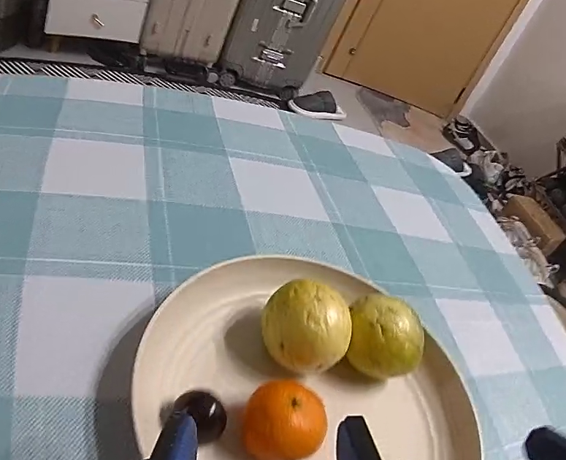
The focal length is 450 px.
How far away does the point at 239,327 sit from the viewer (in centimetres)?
30.8

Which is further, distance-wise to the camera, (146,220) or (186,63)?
(186,63)

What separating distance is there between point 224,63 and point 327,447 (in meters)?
1.935

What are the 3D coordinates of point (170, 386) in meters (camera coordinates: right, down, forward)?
(-0.067, 0.092, 0.250)

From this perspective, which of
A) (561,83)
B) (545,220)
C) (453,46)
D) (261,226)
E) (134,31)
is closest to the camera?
(261,226)

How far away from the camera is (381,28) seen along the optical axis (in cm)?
269.5

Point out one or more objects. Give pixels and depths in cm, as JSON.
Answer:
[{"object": "orange", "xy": [284, 420], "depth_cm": 22.7}, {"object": "small dark round fruit", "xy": [207, 412], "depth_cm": 22.6}]

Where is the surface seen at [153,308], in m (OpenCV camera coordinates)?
(-0.091, 0.053, 0.301)

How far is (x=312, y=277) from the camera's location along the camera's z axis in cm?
35.0

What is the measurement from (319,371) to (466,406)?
0.123m

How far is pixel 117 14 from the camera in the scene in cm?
167.2

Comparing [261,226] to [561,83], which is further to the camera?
[561,83]

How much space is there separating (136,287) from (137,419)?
12.1 centimetres

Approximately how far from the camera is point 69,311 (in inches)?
10.67

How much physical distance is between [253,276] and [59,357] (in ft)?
0.490

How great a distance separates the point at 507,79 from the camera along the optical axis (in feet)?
9.392

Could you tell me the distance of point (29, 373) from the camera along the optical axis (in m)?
0.227

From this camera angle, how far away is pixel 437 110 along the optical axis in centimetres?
318.7
